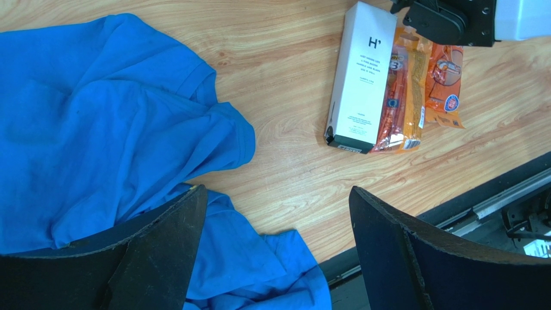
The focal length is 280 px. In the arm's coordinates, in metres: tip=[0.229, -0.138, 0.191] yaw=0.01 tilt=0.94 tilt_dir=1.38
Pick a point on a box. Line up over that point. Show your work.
Box: at (370, 23)
Spot straight below the gripper: (237, 179)
Gap right in the image ≈ 0.151 m
Gap up in the image ≈ 0.188 m
Image right, in the arm's axes = (cos(yaw), sin(yaw)) = (cos(0.01), sin(0.01)) = (1.000, 0.010)
Image up, in the arm's axes = (-sin(yaw), cos(yaw)) = (-0.010, 1.000)
Move = gap right × image right + gap up × image up = 0.151 × (1.000, 0.010) + 0.188 × (-0.010, 1.000) = (0.149, 0.190) m
Target = tip + move = (0.229, -0.138) + (0.149, 0.190) = (0.378, 0.052) m
Length of the move = √(0.149² + 0.190²) = 0.241 m
Lined up already (within 0.02 m)? 0.241 ≥ 0.02, so no
